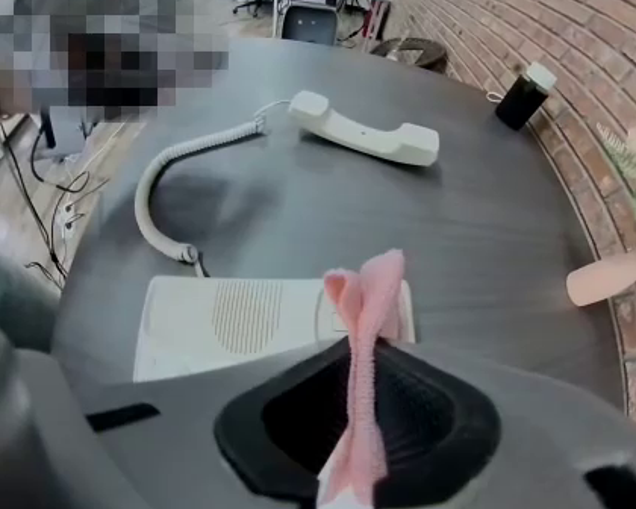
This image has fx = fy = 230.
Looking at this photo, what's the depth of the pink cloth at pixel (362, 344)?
around 4.0 inches
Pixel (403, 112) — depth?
around 13.0 inches
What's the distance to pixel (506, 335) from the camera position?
around 7.9 inches
